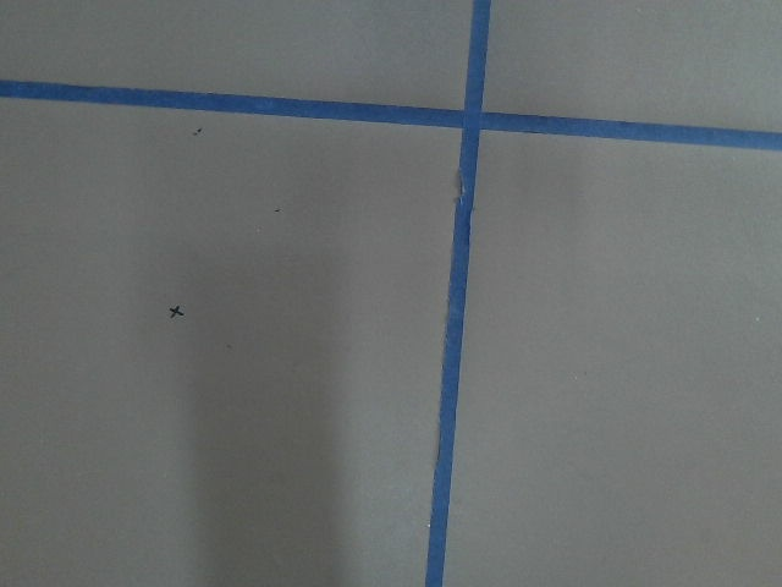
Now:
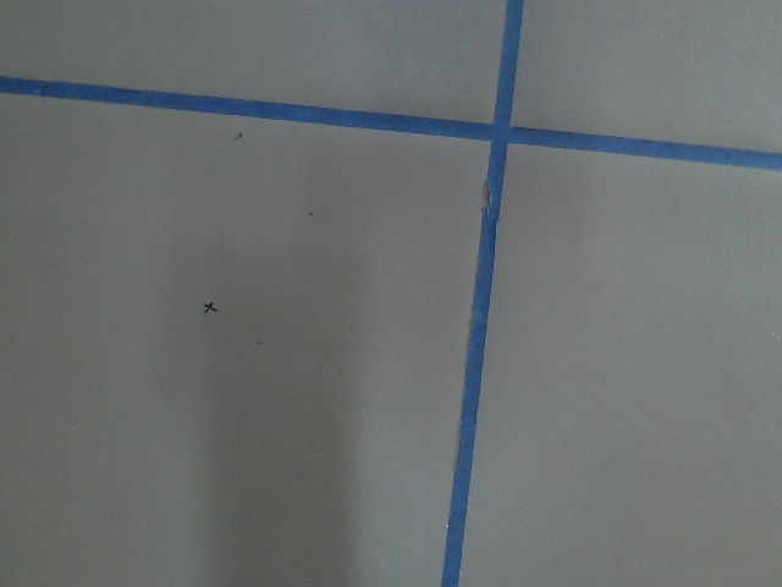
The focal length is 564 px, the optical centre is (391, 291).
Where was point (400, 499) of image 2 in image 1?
[380, 500]
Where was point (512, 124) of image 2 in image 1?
[484, 109]
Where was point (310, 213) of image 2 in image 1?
[277, 210]
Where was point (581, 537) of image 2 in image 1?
[565, 531]
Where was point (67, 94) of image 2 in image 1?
[15, 93]
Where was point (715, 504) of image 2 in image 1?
[700, 493]
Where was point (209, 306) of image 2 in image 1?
[175, 310]
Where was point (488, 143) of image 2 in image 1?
[459, 131]
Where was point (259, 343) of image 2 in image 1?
[229, 346]
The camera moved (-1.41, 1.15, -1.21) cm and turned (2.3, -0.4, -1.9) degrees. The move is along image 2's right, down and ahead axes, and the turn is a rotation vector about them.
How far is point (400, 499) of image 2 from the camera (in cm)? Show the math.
In image 1: (380, 500)
Lens distortion: small
Without the rotation = (380, 500) rotated by (-2.3, 0.4, 1.9) degrees = (376, 526)
Parallax in y = 526 - 499 = 27 px
Pixels from centre = 526 - 291 = 235 px
Depth = (focal length × move down - pixels from centre × move ahead) / parallax = (564 × 1.15 - 235 × (-1.21)) / 27 = (648.6 - (-284.35)) / 27 = 932.95 / 27 = 34.6 cm
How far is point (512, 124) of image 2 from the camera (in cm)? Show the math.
In image 1: (484, 109)
Lens distortion: small
Without the rotation = (484, 109) rotated by (-2.3, 0.4, 1.9) degrees = (492, 137)
Parallax in x = 492 - 512 = -20 px
Pixels from centre = 492 - 391 = 101 px
Depth = (focal length × move right - pixels from centre × move ahead) / parallax = (564 × (-1.41) - 101 × (-1.21)) / (-20) = (-795.24 - (-122.21)) / (-20) = -673.03 / (-20) = 33.7 cm
